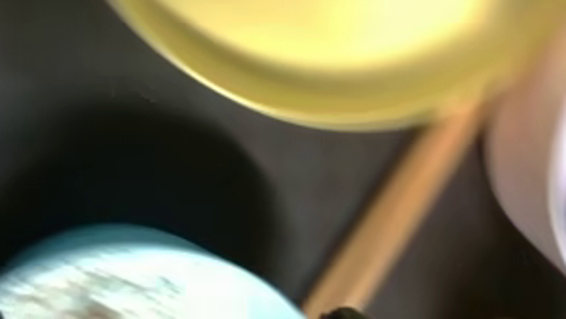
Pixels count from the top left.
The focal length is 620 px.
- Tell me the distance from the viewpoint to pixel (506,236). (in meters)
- Looks like 0.254 m.
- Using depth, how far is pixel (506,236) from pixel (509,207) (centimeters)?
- Roughly 2.5 cm in a straight line.
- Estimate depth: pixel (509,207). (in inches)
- 9.1 in or so.
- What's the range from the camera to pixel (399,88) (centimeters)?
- Close to 20.3 cm.
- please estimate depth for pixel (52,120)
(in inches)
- Pixel (52,120) sits about 7.1 in away.
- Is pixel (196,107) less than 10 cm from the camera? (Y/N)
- N
